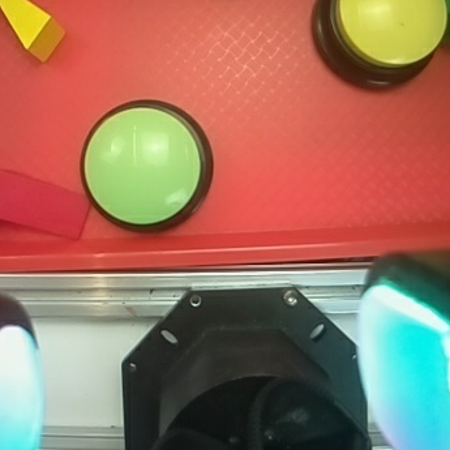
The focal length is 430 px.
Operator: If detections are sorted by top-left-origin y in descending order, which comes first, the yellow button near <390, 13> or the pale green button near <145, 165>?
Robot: The pale green button
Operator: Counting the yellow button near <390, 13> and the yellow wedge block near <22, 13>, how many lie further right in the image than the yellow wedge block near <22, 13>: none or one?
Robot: One
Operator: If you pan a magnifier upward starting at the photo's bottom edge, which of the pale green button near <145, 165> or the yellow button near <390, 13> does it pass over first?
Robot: The pale green button
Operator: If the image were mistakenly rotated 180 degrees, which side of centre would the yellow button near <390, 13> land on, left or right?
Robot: Left
